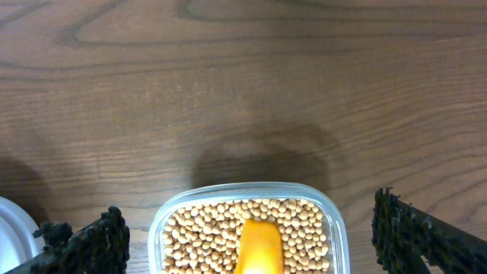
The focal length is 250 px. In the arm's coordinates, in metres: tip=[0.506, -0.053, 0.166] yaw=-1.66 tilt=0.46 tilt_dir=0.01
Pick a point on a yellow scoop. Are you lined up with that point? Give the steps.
Yellow scoop: pixel (261, 250)
Going straight down, the gripper lands at: (248, 181)
Gap right in the picture ≈ 0.011 m
Gap up in the picture ≈ -0.051 m
Picture right, in the arm's axes = (cos(yaw), sin(yaw)) = (cos(-1.66), sin(-1.66)) = (-0.089, -0.996)
Picture up, in the arm's axes = (-sin(yaw), cos(yaw)) = (0.996, -0.089)
Move = gap right × picture right + gap up × picture up = 0.011 × (-0.089, -0.996) + (-0.051) × (0.996, -0.089) = (-0.052, -0.006) m
Goal = tip + move = (0.506, -0.053) + (-0.052, -0.006) = (0.454, -0.059) m
Length of the move = √((-0.052)² + (-0.006)²) = 0.052 m
Lined up (within 0.02 m)? 0.052 ≥ 0.02, so no
